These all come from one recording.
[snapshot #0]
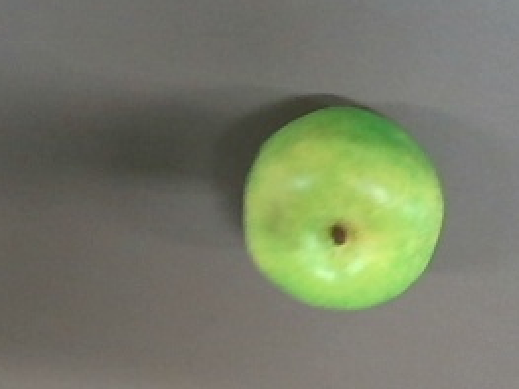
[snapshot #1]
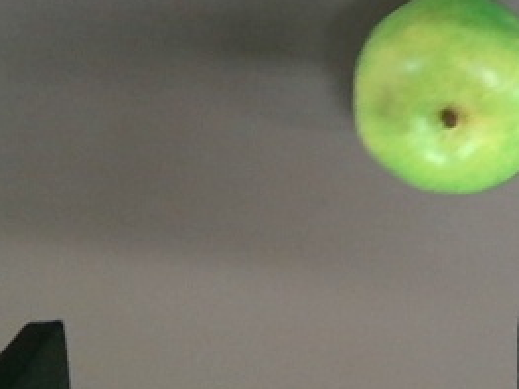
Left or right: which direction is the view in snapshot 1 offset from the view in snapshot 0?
Left
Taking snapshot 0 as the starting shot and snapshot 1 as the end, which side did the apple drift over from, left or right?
Left
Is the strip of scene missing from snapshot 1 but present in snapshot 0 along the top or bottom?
Top
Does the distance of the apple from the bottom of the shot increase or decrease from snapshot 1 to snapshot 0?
Decrease
